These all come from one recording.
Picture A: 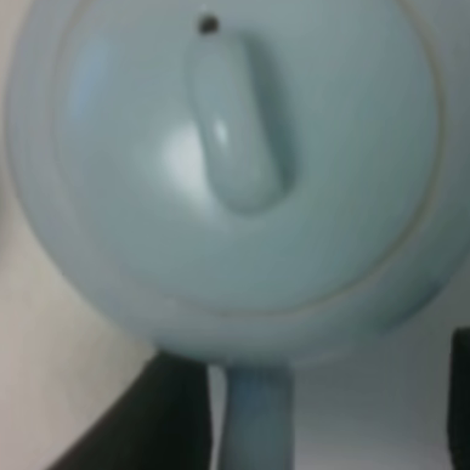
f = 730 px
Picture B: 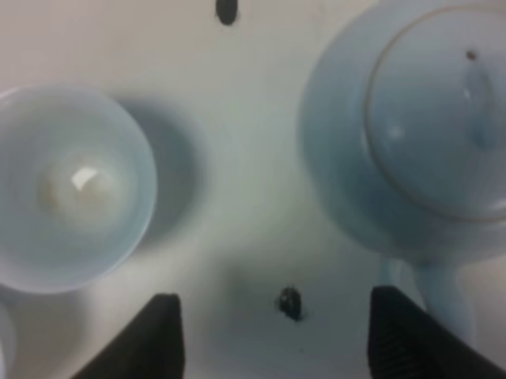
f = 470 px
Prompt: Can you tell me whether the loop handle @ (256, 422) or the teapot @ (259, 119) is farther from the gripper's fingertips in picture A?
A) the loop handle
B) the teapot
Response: B

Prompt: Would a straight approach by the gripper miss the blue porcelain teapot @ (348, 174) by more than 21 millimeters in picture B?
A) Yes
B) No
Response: A

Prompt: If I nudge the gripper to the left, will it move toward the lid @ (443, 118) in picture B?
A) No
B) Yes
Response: A

